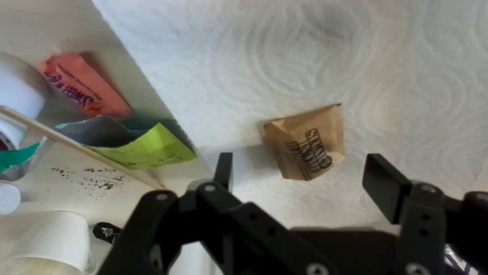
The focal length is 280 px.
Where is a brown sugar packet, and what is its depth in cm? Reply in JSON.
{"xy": [308, 142], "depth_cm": 16.3}
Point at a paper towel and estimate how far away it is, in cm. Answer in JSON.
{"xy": [297, 57], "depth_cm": 13.7}
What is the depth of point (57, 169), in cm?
22.3
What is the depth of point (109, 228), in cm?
29.5
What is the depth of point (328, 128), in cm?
16.2
